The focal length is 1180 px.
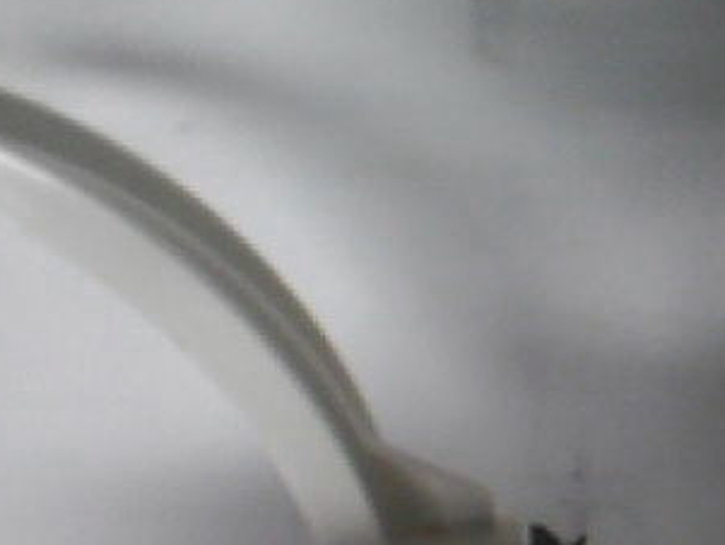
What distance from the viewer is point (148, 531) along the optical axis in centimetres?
17.3

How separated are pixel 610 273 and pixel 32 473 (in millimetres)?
87

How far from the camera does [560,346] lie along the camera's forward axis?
16.3 cm

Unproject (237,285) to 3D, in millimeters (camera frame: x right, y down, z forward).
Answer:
(-11, 1, 108)

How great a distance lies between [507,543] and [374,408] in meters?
0.06

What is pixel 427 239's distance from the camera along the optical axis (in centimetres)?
16.2

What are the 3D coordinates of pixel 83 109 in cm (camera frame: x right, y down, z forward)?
(-3.7, -2.2, 16.3)

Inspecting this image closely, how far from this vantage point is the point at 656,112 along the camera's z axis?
156mm

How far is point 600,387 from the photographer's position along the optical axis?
163 millimetres

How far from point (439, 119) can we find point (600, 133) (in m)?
0.02

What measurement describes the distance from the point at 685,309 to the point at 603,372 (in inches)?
0.55

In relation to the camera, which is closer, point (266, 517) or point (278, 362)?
point (278, 362)

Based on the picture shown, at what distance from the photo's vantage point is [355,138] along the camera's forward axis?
0.526 ft

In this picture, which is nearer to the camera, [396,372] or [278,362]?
[278,362]

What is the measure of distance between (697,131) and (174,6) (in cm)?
7.1

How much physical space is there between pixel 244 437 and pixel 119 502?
0.83 inches

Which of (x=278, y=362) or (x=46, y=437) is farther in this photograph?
(x=46, y=437)

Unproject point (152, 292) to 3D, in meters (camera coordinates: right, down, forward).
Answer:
(-0.019, 0.002, 0.107)

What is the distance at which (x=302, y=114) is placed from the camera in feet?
0.53

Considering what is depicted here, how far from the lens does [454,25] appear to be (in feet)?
0.51

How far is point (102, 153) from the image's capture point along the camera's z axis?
4.62 inches
